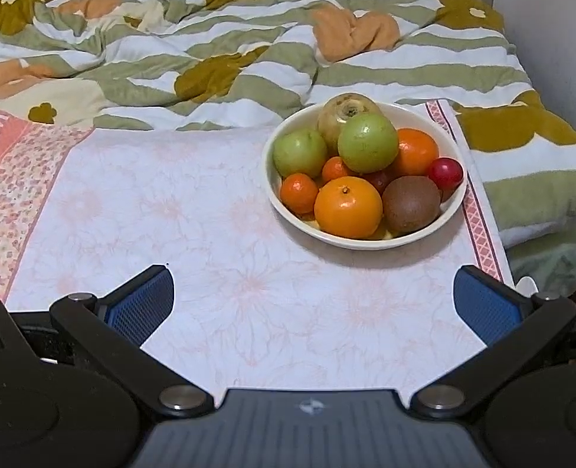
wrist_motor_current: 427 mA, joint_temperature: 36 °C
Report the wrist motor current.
427 mA
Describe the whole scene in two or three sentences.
An oval bowl of colorful round fruit sits on a pale surface with a patterned red border. Behind it is a rumpled cloth with green, white, mustard and orange markings. Two black gripper fingers with blue pads reach in from the bottom corners.
How much distance separates the camera from the small red fruit located at (446, 173)? No need to be exact.
approximately 38 centimetres
Estimate depth: the pear-like fruit located at (347, 113). No need to be exact.
approximately 42 centimetres
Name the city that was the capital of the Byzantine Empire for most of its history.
Constantinople was the capital of the Byzantine Empire for most of its history.
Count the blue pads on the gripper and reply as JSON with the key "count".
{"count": 2}
Estimate how far from the lens point (214, 285) is. No need to be exact.
approximately 38 centimetres
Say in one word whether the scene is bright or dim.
Bright
Would you say the point located at (412, 204) is behind point (529, 238), depth-wise, from the camera's view?
no
